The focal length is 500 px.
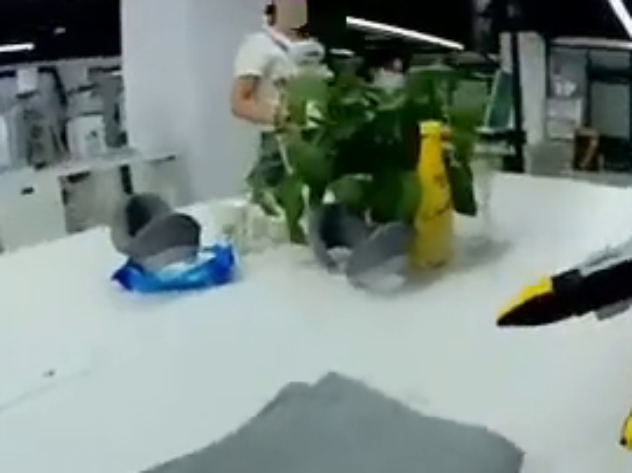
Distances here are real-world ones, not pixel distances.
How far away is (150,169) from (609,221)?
298.1cm

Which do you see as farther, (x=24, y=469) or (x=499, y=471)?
(x=24, y=469)

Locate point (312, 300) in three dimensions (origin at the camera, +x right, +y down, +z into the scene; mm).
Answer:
(-5, 79, 605)

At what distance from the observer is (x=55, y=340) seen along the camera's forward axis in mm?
509

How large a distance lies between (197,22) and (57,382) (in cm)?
320.3

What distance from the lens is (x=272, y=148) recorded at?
813 millimetres

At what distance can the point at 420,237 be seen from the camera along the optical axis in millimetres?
683

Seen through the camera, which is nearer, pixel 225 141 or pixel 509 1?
pixel 509 1

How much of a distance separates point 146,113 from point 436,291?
347.2cm

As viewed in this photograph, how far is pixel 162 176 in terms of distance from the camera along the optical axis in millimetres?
3330

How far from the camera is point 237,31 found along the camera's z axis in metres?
3.330

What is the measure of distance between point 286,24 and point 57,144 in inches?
88.82

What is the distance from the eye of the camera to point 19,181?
2385mm

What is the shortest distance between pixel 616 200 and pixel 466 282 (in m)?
0.881

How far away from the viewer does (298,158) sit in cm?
73.5

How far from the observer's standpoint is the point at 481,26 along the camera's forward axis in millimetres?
1848

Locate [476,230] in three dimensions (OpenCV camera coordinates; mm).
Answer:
(305, -14, 913)

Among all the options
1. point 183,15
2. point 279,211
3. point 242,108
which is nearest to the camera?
point 279,211

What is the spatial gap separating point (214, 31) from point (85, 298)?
9.883 feet

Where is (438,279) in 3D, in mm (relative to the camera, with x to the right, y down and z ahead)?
(167, 58, 659)

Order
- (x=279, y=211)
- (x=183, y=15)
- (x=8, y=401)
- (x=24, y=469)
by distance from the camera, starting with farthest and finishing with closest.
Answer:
1. (x=183, y=15)
2. (x=279, y=211)
3. (x=8, y=401)
4. (x=24, y=469)

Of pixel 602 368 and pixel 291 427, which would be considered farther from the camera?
pixel 602 368

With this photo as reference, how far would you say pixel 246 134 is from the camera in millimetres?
3495
